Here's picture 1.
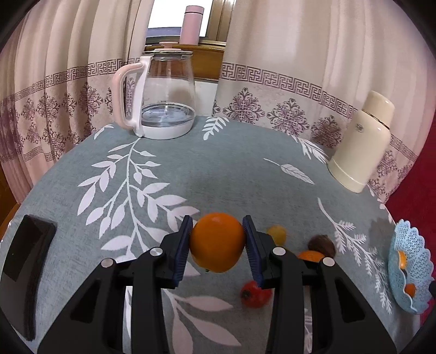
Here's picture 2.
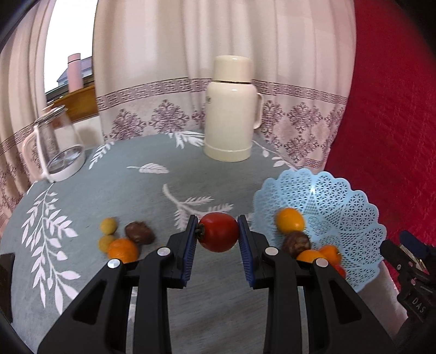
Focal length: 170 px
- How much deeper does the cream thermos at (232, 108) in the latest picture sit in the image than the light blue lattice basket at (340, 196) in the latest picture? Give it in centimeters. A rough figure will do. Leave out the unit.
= 10
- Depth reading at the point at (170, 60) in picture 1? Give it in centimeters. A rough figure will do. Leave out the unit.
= 25
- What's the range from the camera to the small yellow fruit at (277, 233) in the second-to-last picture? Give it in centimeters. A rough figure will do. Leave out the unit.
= 17
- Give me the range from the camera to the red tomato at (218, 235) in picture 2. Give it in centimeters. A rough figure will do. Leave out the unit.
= 10
